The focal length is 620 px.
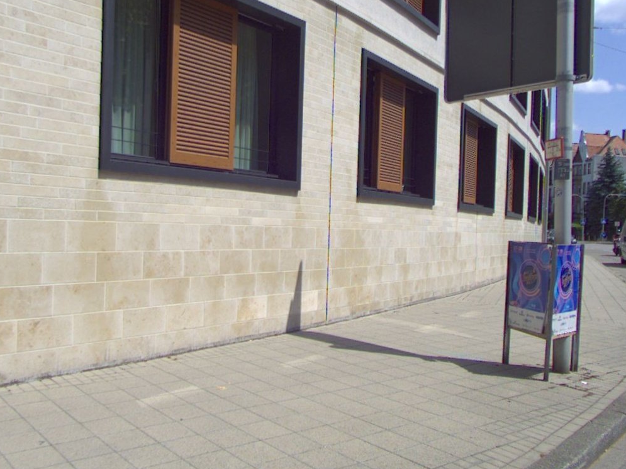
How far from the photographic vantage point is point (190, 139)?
6.68m

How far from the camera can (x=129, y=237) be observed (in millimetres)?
5843

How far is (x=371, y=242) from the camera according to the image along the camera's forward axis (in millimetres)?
9615

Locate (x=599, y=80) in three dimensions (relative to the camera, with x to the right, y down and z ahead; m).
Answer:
(3.00, -1.57, 7.03)

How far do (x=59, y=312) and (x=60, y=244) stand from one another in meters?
0.57

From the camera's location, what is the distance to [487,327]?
28.8 ft

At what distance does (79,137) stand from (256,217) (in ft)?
8.18

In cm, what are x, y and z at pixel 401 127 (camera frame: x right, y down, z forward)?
(146, -173, 1080)

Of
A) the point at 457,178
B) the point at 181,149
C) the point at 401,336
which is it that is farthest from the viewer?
the point at 457,178

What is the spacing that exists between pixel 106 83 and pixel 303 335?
3736mm

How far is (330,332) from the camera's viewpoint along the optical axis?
7.87m

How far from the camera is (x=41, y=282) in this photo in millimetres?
5083

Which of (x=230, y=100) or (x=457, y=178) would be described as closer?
(x=230, y=100)

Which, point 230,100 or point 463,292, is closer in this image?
point 230,100

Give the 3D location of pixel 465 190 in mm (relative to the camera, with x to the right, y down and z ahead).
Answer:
(3266, -908, 14011)

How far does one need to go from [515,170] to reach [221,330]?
14.8 metres

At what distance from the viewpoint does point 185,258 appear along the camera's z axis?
6.41 metres

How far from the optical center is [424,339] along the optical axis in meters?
7.73

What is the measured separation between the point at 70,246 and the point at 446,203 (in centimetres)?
846

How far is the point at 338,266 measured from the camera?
878 cm

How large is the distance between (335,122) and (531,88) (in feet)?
44.1

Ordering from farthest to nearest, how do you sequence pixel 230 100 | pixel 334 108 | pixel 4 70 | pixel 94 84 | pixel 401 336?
pixel 334 108
pixel 401 336
pixel 230 100
pixel 94 84
pixel 4 70

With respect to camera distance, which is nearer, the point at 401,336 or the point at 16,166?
the point at 16,166
